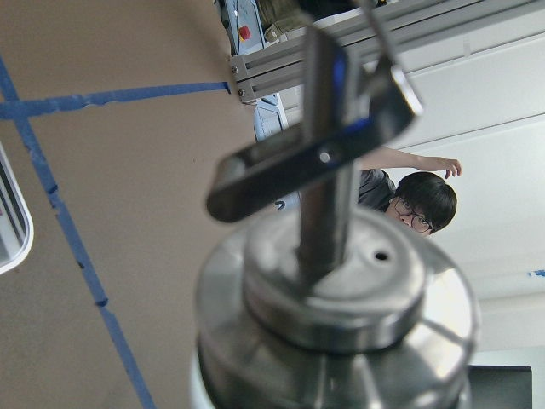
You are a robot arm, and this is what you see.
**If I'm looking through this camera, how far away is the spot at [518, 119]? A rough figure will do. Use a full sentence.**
The distance from the camera to the spot at [518, 119] comes out to 216 cm.

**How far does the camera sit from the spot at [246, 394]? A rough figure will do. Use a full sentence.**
As far as I can tell, the spot at [246, 394] is 10 cm from the camera.

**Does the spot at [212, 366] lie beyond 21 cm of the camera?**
No

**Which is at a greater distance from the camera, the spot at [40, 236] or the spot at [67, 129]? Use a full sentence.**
Out of the spot at [40, 236] and the spot at [67, 129], the one further from the camera is the spot at [67, 129].

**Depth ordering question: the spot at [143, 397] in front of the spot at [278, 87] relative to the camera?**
Yes

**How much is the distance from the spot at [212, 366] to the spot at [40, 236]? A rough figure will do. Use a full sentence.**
Between the spot at [212, 366] and the spot at [40, 236], the distance is 16 cm.

